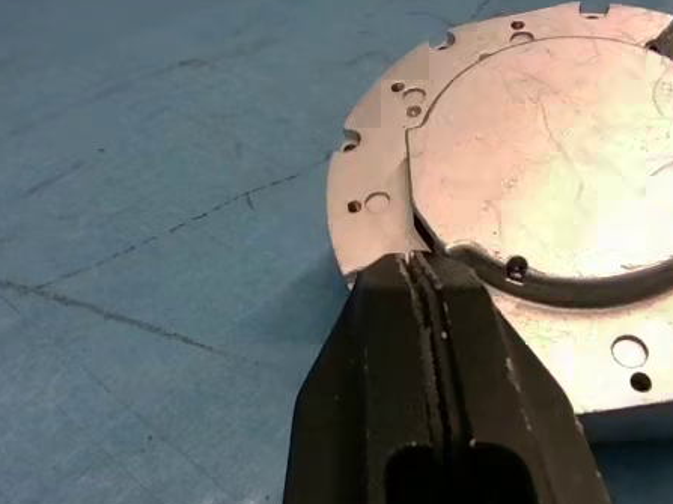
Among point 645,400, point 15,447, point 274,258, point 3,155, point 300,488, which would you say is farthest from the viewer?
point 3,155

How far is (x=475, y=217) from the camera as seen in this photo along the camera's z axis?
10.6cm

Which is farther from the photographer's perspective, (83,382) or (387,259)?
(83,382)

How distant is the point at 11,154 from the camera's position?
0.616 feet

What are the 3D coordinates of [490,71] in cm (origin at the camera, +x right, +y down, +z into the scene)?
(3.3, -3.9, 12.4)

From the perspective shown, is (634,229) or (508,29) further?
(508,29)

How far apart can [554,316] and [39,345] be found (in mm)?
110

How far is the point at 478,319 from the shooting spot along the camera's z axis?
0.077 metres

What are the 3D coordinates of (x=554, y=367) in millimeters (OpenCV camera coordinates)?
(35, 19, 93)

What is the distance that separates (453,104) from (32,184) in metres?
0.128

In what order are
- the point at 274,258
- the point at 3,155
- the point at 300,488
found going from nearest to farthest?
the point at 300,488
the point at 274,258
the point at 3,155

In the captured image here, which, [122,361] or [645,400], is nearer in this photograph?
[645,400]

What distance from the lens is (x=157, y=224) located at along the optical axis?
0.162 meters

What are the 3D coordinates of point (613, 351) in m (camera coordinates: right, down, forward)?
(0.045, 0.016, 0.094)

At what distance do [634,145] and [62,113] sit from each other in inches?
7.26

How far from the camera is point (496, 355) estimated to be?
7.0 cm

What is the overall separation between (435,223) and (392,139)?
2.8 cm

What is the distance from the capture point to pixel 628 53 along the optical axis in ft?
0.389

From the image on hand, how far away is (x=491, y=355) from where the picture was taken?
0.070 metres

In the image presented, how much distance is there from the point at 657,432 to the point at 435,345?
0.203 feet

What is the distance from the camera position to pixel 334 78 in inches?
8.89

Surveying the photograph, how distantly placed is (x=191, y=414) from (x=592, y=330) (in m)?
0.078

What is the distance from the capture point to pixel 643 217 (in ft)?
0.327
